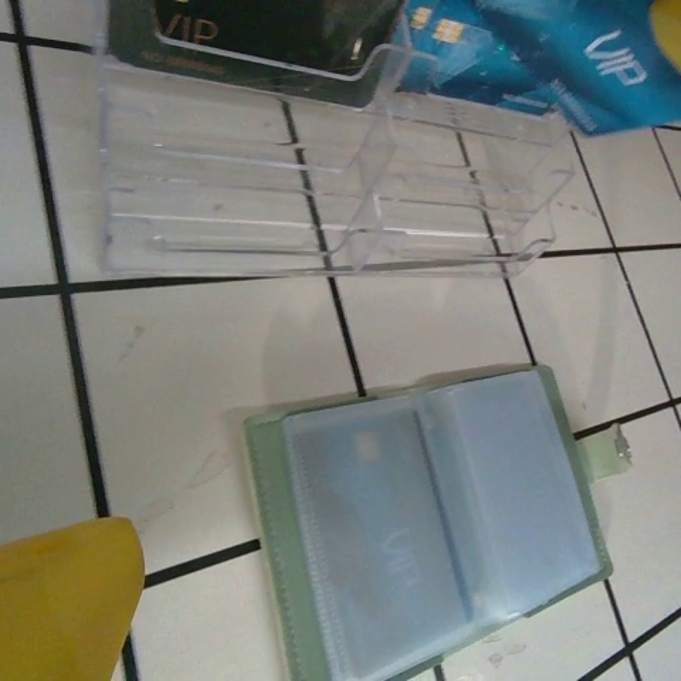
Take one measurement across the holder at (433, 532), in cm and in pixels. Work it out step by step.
True span ≈ 10.2 cm
Edge pixels: (426, 386), (471, 643)
Span in pixels = √((471 − 426)² + (643 − 386)²) = 261 px
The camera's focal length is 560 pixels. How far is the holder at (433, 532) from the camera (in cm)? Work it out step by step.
Distance = focal length × true span / span in pixels = 560 × 10.2 / 261 = 21.9 cm
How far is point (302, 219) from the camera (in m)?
0.243
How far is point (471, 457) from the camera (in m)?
0.235
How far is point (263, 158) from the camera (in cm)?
24.2
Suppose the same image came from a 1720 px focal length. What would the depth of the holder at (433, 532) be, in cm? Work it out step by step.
Distance = focal length × true span / span in pixels = 1720 × 10.2 / 261 = 67.2 cm
